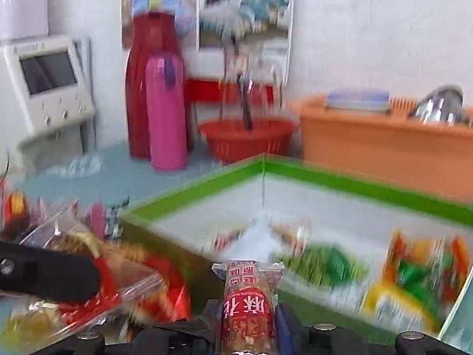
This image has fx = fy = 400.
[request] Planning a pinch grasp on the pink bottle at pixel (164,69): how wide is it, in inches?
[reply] Approximately 2.6 inches.
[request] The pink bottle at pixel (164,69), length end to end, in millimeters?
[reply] Somewhere around 199 millimeters.
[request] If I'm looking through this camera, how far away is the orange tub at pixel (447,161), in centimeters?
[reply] Depth: 47.2 centimeters.
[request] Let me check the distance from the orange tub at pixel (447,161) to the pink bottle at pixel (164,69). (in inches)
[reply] I'd say 17.7 inches.
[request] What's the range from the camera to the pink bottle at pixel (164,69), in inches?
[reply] Depth: 24.0 inches.
